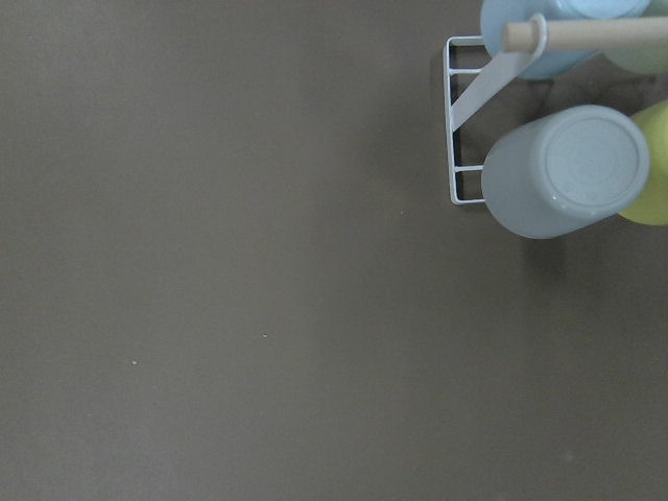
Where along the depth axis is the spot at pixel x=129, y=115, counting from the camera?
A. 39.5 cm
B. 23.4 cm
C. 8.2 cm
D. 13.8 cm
A. 39.5 cm
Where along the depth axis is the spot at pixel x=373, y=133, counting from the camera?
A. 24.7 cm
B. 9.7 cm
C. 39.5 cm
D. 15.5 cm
C. 39.5 cm
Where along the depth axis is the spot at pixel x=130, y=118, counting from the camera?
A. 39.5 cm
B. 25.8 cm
A. 39.5 cm
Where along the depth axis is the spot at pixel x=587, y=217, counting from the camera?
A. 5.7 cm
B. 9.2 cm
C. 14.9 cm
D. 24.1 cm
D. 24.1 cm
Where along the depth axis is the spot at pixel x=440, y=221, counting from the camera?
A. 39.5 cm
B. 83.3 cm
A. 39.5 cm
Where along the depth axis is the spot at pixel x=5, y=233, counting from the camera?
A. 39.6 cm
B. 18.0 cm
A. 39.6 cm
